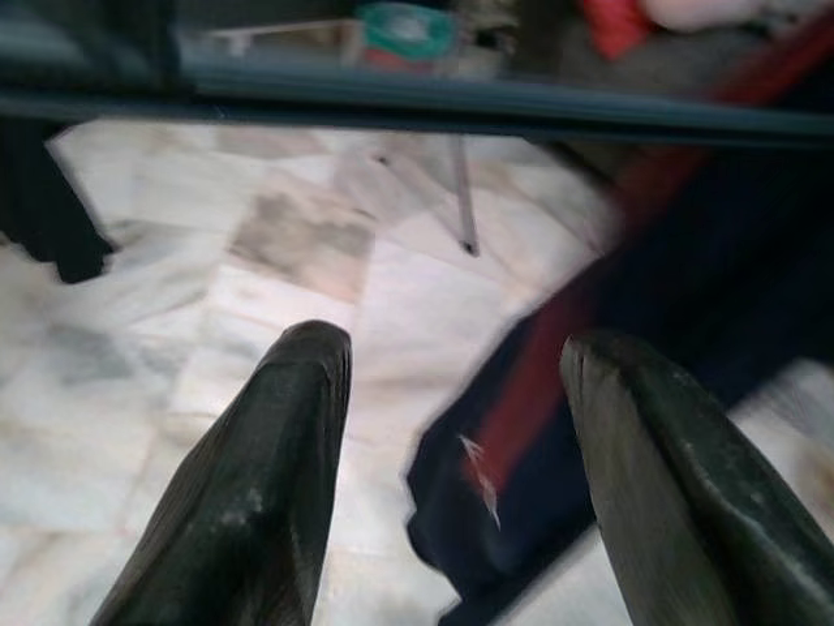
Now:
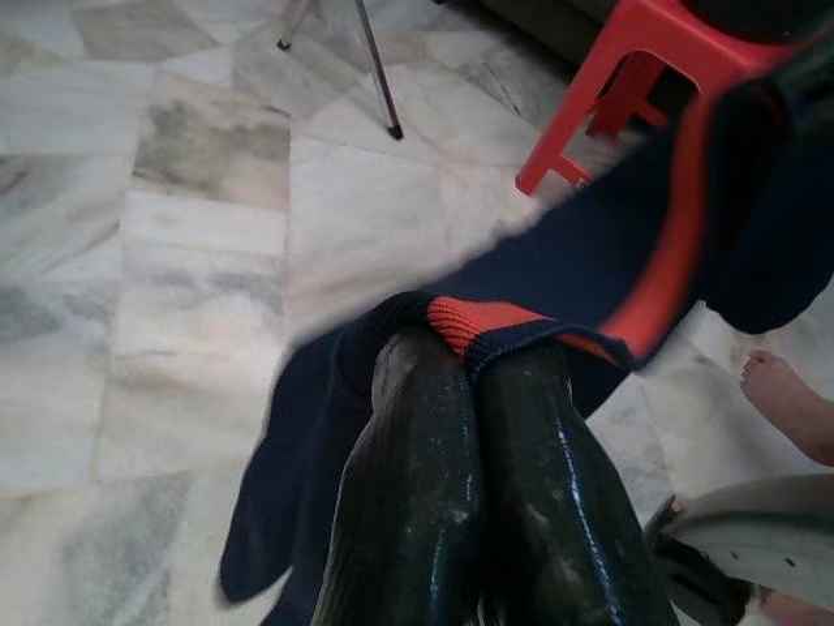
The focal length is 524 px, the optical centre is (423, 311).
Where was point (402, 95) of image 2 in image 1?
[482, 217]
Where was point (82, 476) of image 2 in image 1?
[110, 523]
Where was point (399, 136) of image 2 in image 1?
[475, 253]
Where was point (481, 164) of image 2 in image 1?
[548, 290]
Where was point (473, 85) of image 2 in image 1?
[551, 216]
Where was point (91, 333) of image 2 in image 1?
[156, 385]
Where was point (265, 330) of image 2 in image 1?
hidden
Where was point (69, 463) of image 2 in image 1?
[103, 507]
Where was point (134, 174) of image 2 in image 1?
[230, 250]
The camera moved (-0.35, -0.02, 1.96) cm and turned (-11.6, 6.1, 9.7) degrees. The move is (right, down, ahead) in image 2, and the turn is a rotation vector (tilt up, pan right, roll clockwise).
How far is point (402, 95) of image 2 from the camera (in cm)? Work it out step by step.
Match in image 1: (482, 217)
Lens distortion: small
Without the rotation = (482, 217) rotated by (11.6, -6.1, -9.7) degrees = (401, 98)
Shift in y = 98 - 95 = 3 px, too small to triangulate
Depth by eye ≈ 126.4 cm
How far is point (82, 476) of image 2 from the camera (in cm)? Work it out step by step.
Match in image 1: (110, 523)
Lens distortion: small
Without the rotation = (110, 523) rotated by (11.6, -6.1, -9.7) degrees = (87, 470)
Shift in y = 470 - 476 = -6 px, too small to triangulate
Depth by eye ≈ 73.8 cm
